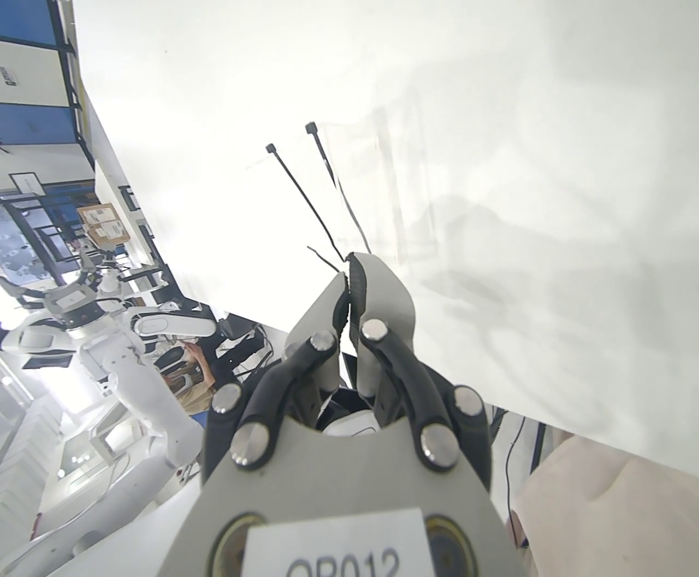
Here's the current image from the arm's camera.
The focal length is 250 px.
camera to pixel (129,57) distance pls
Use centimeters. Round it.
About 34 cm

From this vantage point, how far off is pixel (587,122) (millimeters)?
About 91 mm

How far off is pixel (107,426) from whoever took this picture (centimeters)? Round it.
About 339 cm

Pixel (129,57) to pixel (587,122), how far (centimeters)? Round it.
About 54 cm

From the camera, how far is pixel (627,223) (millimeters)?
About 94 mm

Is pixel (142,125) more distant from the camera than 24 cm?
Yes

